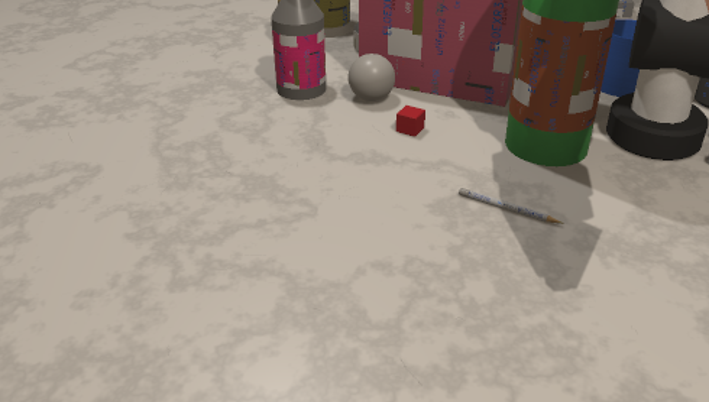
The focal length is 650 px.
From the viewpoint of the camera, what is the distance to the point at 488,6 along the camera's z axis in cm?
71.0

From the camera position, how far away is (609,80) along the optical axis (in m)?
0.785

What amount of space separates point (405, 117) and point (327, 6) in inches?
12.15

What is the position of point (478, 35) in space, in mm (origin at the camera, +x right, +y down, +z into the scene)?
(142, -191, 734)

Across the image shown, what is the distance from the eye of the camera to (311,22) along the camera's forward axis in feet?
2.423

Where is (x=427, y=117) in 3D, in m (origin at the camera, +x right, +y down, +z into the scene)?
(0.085, -0.097, 0.750)

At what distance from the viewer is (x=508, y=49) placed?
729 mm

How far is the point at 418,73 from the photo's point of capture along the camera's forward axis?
0.791 meters

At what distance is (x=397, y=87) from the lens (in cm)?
81.4

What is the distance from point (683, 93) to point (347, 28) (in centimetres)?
49.7

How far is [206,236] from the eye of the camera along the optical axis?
0.577 metres

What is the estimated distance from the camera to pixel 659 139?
2.145 ft

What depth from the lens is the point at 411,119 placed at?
27.68 inches

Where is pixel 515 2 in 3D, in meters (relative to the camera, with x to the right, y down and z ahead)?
(0.177, -0.218, 0.695)
